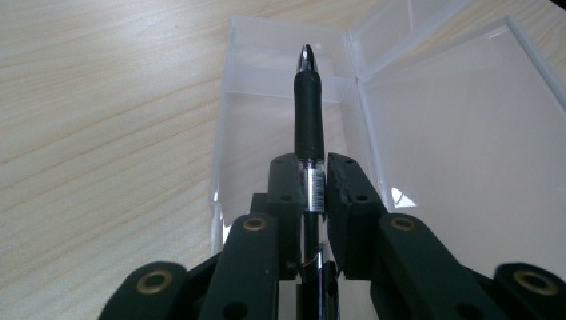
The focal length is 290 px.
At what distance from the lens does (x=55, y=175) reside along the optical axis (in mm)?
125

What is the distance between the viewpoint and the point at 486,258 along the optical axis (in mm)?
132

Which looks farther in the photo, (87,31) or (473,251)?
(87,31)

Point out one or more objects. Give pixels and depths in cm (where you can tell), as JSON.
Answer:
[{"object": "pen", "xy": [309, 106], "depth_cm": 10.8}, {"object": "open case", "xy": [461, 126]}]

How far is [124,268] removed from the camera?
11.2 cm

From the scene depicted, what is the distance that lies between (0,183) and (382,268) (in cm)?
15.0

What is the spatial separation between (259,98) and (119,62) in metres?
0.080

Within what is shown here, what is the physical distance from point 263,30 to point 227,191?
118mm

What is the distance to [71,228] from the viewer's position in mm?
115

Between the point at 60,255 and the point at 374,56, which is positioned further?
the point at 374,56

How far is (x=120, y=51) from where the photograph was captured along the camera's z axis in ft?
0.540

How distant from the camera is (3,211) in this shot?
114 mm

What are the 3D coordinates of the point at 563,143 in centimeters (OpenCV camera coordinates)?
(10.4, -0.6, 10.6)

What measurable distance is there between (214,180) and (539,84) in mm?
142

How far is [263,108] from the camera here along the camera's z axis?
163mm

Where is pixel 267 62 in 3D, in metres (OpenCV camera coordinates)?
(-0.010, -0.061, 0.181)

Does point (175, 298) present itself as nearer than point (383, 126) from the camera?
Yes

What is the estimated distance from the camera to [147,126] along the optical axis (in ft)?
0.473
